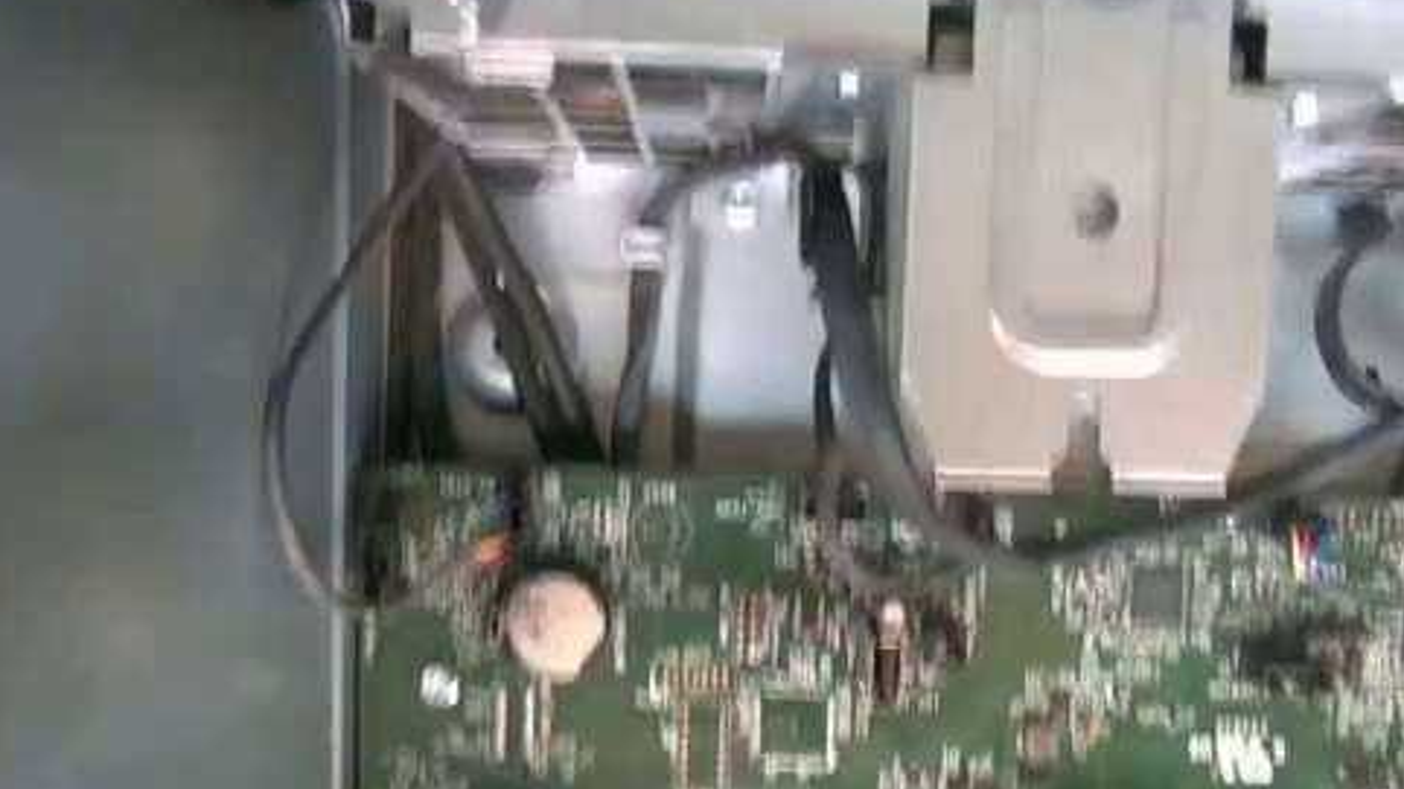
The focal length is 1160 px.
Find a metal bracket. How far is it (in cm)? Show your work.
Pixel: (1093, 170)
Endpoints: (906, 139), (1278, 159)
Apparent size = √((1278 − 906)² + (159 − 139)²) = 373 px
Actual size ≈ 5.0 cm
Distance from the camera = focal length × actual size / apparent size = 1160 × 5.0 / 373 = 15.5 cm
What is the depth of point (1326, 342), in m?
0.227
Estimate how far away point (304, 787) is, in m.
0.215
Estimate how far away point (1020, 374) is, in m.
0.152
